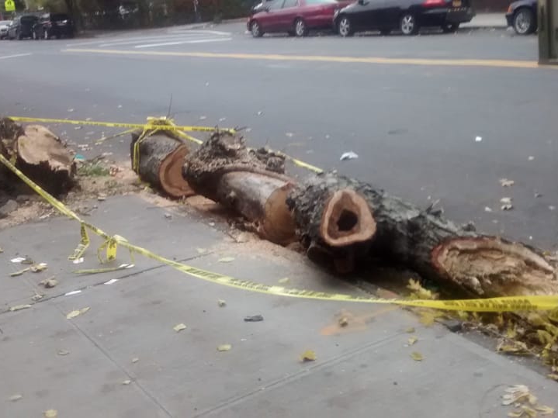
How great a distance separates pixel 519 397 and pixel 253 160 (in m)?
3.91

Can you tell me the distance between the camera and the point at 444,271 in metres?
4.69

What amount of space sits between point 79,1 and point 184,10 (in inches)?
327

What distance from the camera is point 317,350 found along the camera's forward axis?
4300mm

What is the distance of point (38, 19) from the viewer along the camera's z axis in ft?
166

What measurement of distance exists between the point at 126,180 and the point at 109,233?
7.09 feet

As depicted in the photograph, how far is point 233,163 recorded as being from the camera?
22.8ft

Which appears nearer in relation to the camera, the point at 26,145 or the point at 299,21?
the point at 26,145

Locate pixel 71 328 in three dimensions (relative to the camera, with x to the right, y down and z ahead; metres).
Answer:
(-1.28, 0.73, 4.87)

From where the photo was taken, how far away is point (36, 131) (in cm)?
847

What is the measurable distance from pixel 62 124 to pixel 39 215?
22.4 ft

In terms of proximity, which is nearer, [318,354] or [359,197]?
[318,354]

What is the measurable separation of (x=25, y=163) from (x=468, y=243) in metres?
5.00

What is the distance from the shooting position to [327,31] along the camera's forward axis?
2930 centimetres

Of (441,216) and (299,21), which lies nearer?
(441,216)

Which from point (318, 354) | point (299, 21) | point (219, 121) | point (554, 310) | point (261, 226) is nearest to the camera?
point (554, 310)

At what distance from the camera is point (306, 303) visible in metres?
4.95

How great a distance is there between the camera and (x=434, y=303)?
12.9 ft

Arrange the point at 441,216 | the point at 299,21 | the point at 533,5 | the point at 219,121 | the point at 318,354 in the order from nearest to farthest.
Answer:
the point at 318,354 < the point at 441,216 < the point at 219,121 < the point at 533,5 < the point at 299,21

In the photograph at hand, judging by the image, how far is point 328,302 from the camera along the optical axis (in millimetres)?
4934

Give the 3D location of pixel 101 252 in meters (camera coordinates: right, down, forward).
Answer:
(-1.41, 0.34, 6.28)

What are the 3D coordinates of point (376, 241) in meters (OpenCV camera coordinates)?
(0.64, 0.21, 5.13)

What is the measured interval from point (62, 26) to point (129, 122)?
38.5 metres
